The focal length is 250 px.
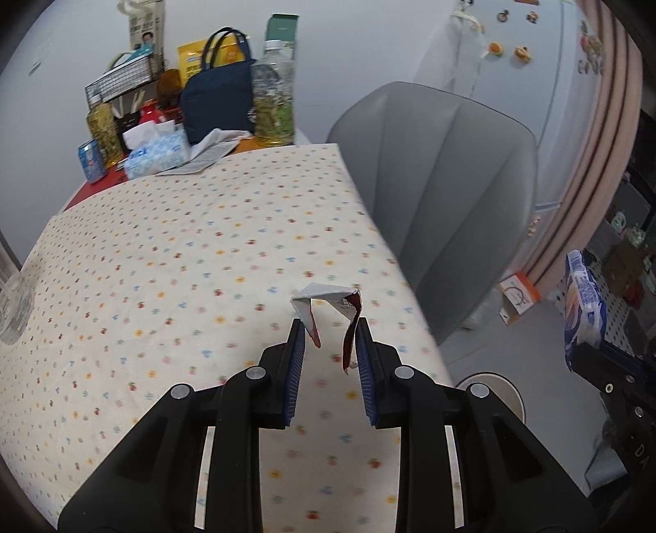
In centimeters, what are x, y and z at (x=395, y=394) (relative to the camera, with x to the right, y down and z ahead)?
(2.2, 4.3, 7.2)

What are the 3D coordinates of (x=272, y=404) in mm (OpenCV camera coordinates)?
(-17, 44, 68)

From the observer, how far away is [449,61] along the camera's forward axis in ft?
2.300

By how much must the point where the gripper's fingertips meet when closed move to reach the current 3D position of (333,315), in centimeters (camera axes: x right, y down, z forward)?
(0.6, 1.0, 8.2)

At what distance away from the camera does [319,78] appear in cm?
73.2

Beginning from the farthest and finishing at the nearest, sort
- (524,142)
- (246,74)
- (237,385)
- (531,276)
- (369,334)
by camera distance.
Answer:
(531,276)
(246,74)
(524,142)
(369,334)
(237,385)

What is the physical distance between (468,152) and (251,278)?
1.477ft

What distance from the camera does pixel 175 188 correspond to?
0.357 m

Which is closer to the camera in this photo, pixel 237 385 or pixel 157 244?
pixel 237 385

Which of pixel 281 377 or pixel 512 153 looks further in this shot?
pixel 512 153

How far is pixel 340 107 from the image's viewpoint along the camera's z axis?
0.836 meters

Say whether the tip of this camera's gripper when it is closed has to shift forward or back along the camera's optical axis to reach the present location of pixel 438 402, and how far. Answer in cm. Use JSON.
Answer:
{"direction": "back", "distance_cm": 6.8}

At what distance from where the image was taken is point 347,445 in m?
0.138

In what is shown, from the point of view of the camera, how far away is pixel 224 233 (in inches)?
11.01

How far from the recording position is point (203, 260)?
248 mm

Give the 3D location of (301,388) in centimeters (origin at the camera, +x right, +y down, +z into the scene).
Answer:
(-1.9, 9.2, 16.7)

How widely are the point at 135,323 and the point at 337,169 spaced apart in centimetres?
37.8

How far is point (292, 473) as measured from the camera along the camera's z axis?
0.122 meters

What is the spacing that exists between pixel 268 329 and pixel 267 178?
0.253 meters

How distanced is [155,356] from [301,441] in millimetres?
140

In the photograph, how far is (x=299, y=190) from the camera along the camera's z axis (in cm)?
34.7

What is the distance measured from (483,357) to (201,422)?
116.4 cm

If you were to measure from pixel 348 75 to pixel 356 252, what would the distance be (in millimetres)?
833

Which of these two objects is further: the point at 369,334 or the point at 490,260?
the point at 490,260

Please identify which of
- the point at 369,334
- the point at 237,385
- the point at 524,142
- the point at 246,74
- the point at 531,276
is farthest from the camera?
the point at 531,276

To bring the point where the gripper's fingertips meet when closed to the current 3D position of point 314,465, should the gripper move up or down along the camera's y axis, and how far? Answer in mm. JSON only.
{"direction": "down", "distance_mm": 100}

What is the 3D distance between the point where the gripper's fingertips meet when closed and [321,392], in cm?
6.9
